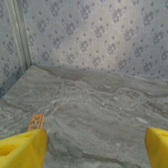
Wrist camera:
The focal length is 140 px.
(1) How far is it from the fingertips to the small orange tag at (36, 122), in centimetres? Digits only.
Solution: 30.4
